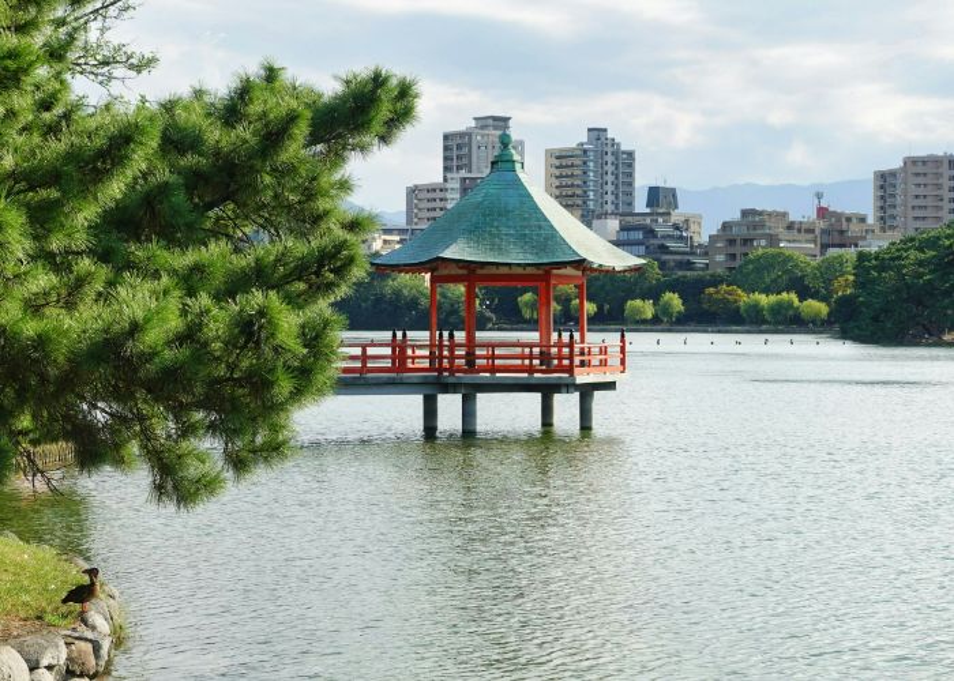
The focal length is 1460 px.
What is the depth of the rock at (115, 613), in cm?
1354.7
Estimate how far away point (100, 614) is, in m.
13.023
